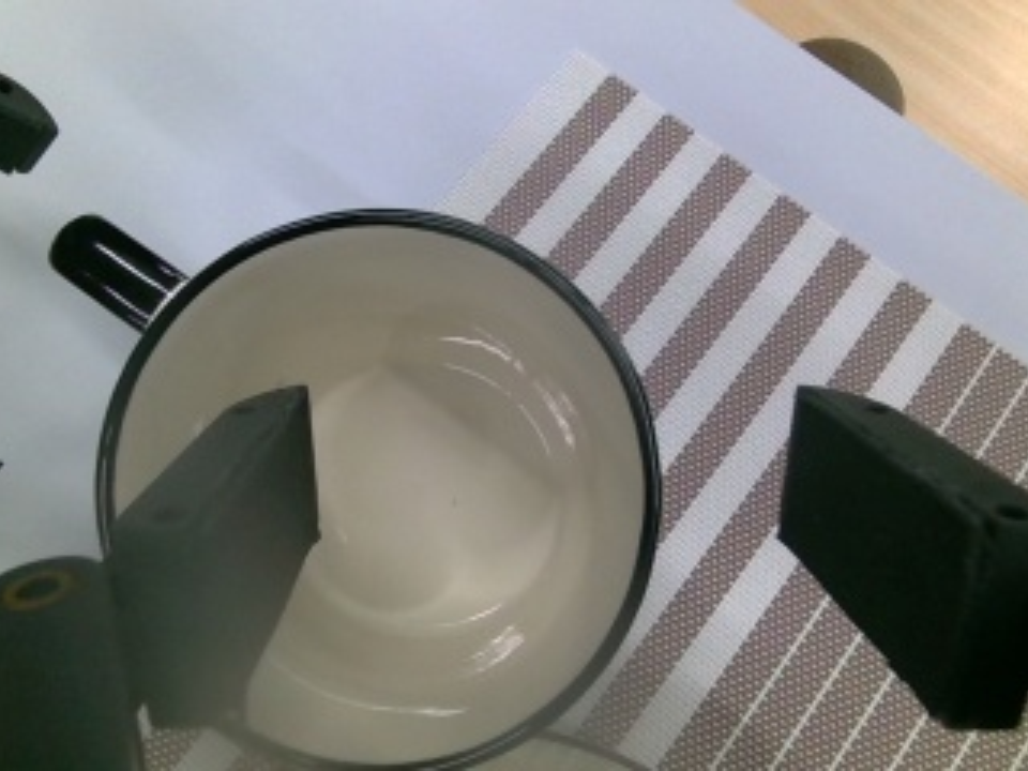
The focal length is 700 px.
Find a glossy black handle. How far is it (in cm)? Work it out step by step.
Location: (104, 261)
Edge pixels: (91, 297), (132, 240)
Apparent size = sqrt((132 - 91)^2 + (297 - 240)^2) = 70 px
True size ≈ 1.3 cm
Depth = focal length * true size / apparent size = 700 * 1.3 / 70 = 13.0 cm
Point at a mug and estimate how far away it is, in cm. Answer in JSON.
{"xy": [457, 618], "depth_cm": 19.5}
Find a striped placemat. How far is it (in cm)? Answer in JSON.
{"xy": [756, 310], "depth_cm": 21.4}
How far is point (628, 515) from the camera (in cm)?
11.5
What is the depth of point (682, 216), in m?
0.219
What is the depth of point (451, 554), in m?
0.198
